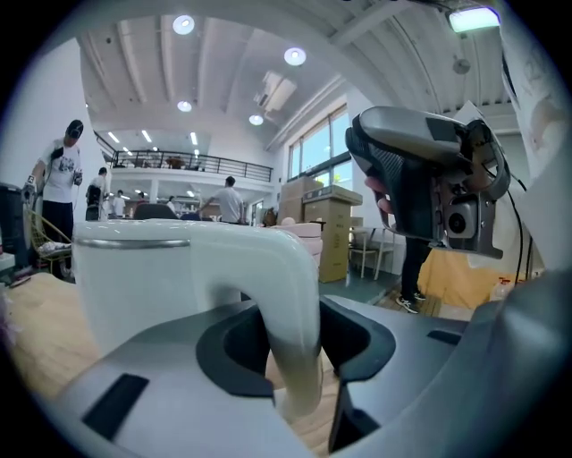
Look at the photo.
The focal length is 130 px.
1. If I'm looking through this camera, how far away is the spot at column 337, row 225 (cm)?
About 172.0 centimetres.
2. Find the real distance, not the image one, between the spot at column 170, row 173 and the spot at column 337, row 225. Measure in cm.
About 643.7 centimetres.
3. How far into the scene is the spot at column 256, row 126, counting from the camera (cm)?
About 557.9 centimetres.
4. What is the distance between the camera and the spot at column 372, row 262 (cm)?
About 233.1 centimetres.
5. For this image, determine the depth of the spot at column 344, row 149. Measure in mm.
About 3289 millimetres.
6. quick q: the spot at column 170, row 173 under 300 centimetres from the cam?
Nope.
